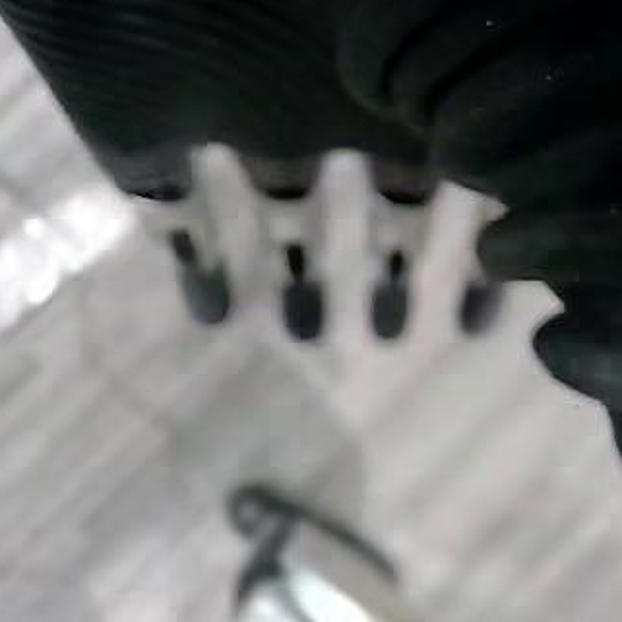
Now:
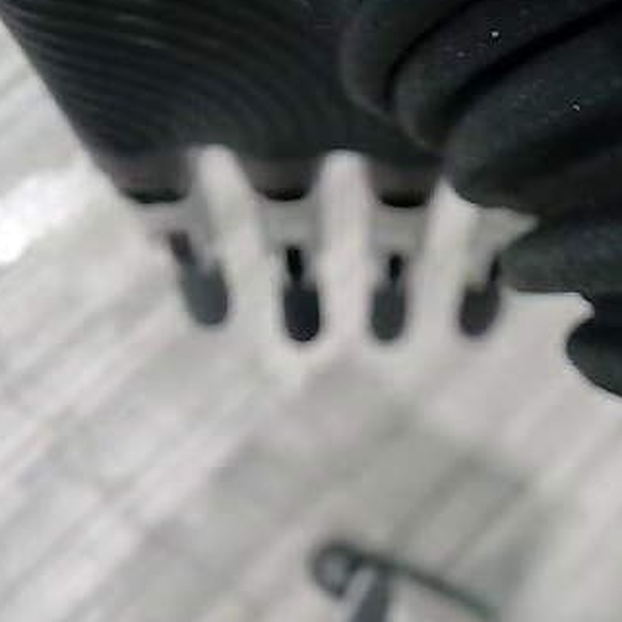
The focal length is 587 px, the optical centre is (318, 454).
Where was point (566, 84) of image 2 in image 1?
on the gripper
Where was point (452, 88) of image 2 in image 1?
on the gripper
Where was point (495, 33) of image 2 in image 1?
on the gripper
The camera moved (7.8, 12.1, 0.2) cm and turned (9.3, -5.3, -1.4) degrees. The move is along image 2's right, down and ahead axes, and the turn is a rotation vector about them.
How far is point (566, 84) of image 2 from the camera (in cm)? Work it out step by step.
Same point in image 1: it moves with the camera, so can't triangulate
Depth ≈ 5.4 cm
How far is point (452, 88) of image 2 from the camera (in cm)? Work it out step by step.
Same point in image 1: it moves with the camera, so can't triangulate
Depth ≈ 6.1 cm
